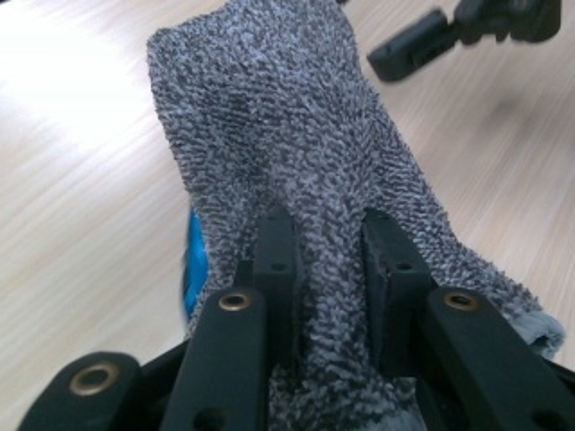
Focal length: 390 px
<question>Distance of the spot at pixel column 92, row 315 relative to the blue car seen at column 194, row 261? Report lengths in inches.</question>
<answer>2.5 in</answer>
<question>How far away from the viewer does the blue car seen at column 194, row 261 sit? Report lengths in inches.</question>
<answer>7.5 in</answer>
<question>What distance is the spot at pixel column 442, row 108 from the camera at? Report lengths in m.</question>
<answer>0.291 m</answer>
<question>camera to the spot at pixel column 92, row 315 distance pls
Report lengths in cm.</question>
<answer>20.1 cm</answer>
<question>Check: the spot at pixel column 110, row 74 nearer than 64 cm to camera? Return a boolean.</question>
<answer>true</answer>
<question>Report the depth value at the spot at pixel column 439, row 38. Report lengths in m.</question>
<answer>0.191 m</answer>
